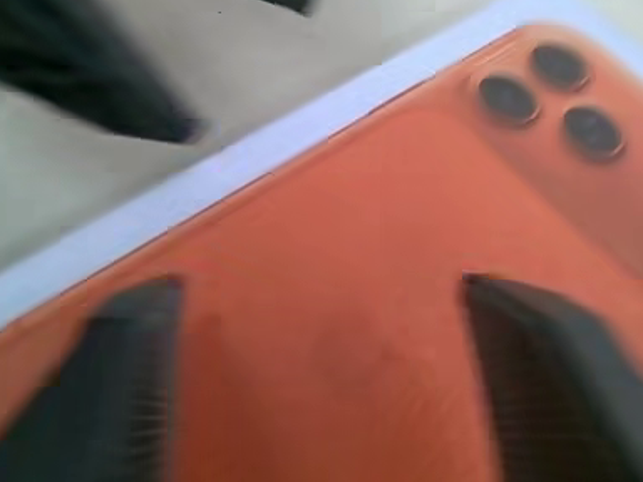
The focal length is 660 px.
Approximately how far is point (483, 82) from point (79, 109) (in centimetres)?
10.1

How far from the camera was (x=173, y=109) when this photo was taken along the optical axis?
118 millimetres

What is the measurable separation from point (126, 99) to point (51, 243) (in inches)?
1.36

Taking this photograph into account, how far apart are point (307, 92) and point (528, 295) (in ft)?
0.32

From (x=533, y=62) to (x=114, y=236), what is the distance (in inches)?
4.62

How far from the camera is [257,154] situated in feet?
0.49

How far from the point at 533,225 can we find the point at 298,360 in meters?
0.07

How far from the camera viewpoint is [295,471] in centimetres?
9.1

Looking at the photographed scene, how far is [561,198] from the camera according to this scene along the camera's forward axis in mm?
153

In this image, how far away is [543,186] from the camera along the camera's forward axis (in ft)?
0.51

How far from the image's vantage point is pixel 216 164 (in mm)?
146

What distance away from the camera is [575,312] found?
3.17 inches

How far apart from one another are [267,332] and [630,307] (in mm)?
80

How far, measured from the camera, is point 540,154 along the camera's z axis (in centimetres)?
16.0

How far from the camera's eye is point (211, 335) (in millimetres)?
109

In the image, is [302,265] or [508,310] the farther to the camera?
[302,265]

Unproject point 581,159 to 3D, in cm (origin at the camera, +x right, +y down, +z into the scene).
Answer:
(6.1, -1.9, 16.1)

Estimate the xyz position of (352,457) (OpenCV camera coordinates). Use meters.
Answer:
(0.004, 0.031, 0.093)

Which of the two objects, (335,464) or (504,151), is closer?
(335,464)

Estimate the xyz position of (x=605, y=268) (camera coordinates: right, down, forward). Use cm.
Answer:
(6.0, 0.6, 14.5)
